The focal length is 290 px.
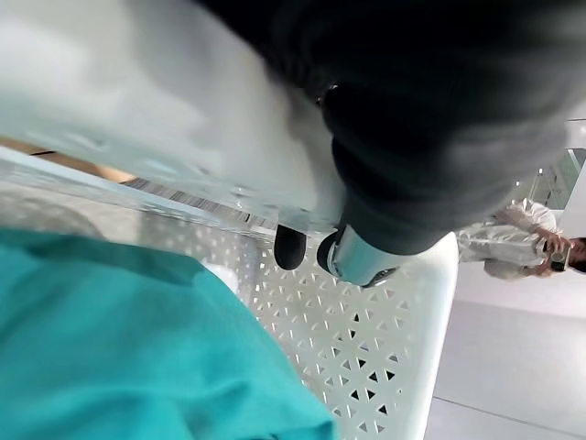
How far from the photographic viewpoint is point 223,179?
6.8 centimetres

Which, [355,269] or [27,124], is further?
[355,269]

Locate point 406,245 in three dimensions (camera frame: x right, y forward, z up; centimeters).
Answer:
(3.0, 7.8, -0.2)

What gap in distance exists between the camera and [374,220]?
0.073 m

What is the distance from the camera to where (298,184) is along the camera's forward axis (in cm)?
7.5

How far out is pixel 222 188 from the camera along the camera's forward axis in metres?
0.076

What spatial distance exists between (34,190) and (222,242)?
118mm

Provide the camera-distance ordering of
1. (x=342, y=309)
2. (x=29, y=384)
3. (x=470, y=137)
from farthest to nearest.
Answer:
(x=342, y=309) > (x=29, y=384) > (x=470, y=137)

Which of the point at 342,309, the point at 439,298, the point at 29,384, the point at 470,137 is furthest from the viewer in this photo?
the point at 342,309

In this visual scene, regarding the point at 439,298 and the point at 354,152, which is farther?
the point at 439,298

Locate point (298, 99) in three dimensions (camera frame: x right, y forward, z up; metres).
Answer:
(0.000, 0.066, 0.032)

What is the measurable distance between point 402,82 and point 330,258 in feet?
0.232

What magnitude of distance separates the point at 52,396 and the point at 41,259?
5.5 centimetres

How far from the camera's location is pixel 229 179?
6.8 cm

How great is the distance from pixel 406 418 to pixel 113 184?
19.7 centimetres

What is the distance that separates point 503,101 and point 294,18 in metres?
0.037

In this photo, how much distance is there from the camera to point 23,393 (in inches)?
3.02

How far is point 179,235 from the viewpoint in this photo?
0.632ft

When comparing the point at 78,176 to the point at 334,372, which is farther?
the point at 334,372

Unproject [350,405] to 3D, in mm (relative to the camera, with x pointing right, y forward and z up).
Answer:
(35, 194, -115)

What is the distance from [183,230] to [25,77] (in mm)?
159

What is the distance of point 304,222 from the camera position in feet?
0.336

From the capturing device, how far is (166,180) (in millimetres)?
76
